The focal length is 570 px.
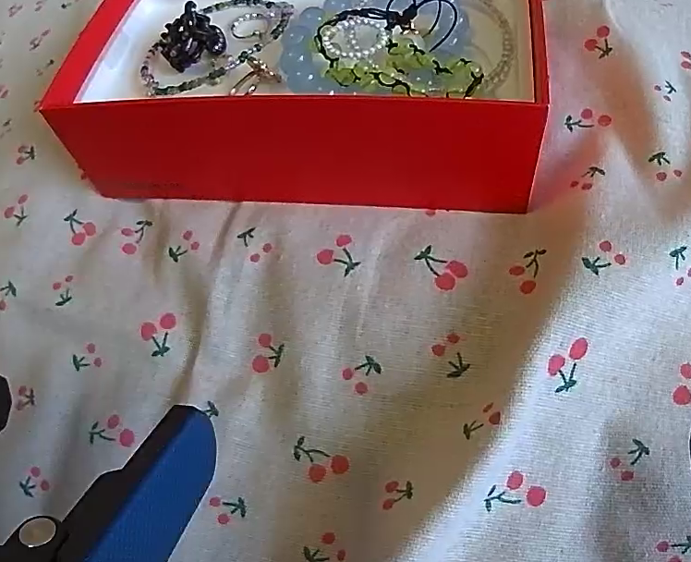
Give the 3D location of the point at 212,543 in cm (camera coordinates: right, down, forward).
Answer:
(-4.5, 8.3, 16.6)

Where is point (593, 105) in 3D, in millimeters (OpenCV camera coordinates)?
(99, -71, 206)

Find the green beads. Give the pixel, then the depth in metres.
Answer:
(403,67), 0.175 metres

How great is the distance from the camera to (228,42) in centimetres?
20.8

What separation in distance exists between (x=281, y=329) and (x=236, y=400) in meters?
0.03

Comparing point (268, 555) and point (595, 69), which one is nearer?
point (268, 555)

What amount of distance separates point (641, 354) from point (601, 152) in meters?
0.08

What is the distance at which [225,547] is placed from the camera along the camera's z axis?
164 mm

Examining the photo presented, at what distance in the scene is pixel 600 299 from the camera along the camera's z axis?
0.15m

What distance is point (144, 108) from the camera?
0.17 m

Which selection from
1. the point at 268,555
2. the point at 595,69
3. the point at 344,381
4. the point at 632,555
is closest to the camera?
the point at 632,555

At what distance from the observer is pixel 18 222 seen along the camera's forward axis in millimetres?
230

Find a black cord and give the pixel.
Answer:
[426,17]

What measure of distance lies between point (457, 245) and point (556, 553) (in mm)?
106

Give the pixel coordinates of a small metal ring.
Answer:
(252,23)

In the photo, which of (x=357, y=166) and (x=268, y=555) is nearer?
(x=268, y=555)

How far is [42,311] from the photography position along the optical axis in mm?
212

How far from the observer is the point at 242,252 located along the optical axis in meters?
0.21

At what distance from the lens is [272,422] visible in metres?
0.18

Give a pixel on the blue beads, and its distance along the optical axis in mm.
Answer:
(299, 73), 186 mm

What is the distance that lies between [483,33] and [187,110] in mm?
105
